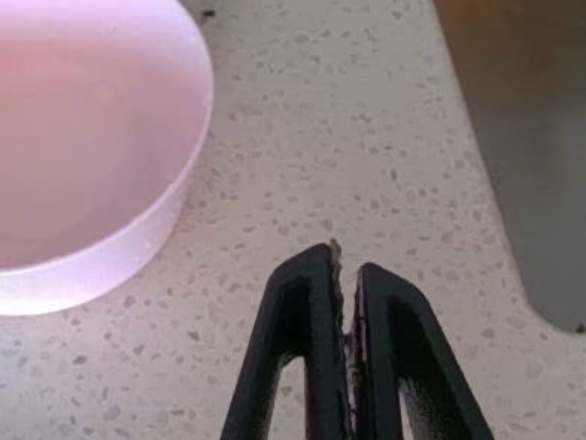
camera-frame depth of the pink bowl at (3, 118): 31 centimetres
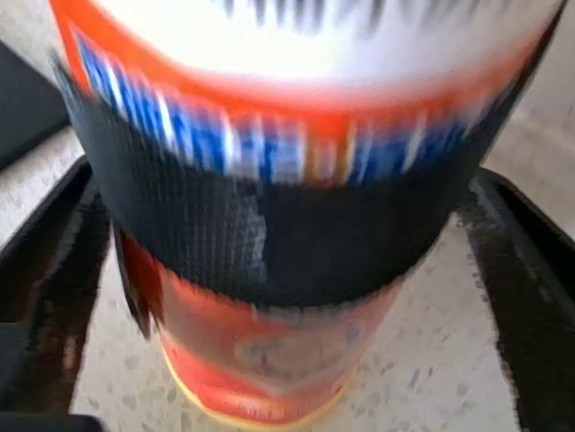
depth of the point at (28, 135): 20 centimetres
